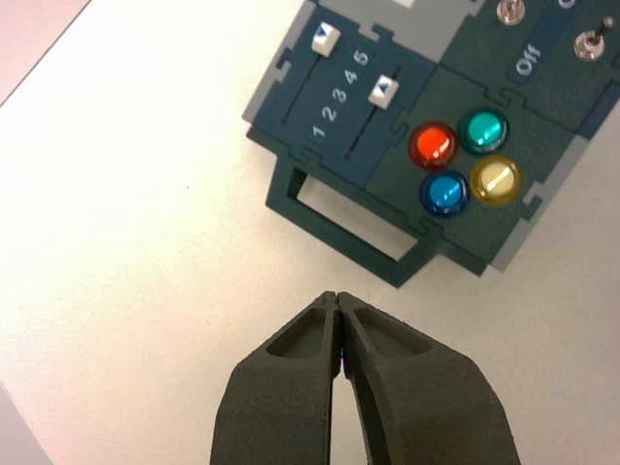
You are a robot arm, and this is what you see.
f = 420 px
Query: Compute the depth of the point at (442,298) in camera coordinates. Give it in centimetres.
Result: 36.9
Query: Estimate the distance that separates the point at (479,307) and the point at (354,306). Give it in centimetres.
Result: 27.8
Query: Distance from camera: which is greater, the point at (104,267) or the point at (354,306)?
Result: point at (104,267)
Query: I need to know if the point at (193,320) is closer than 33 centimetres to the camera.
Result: No.
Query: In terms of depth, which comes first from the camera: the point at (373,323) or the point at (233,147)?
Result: point at (373,323)
